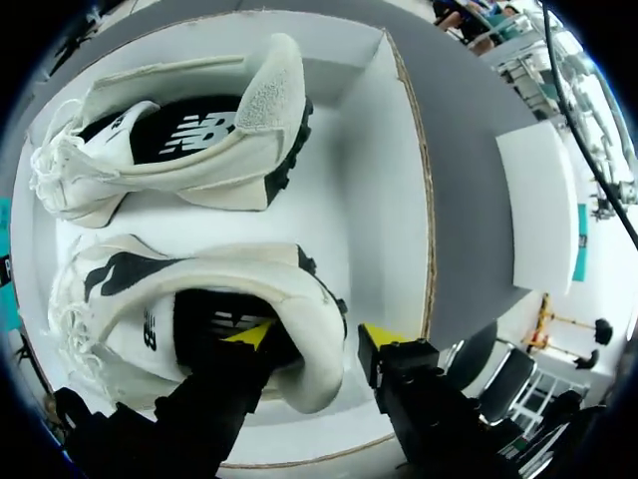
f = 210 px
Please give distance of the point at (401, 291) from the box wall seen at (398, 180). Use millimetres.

65

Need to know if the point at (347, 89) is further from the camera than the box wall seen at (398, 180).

Yes

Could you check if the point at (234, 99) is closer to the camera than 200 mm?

Yes

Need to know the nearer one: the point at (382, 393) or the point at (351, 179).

point at (382, 393)

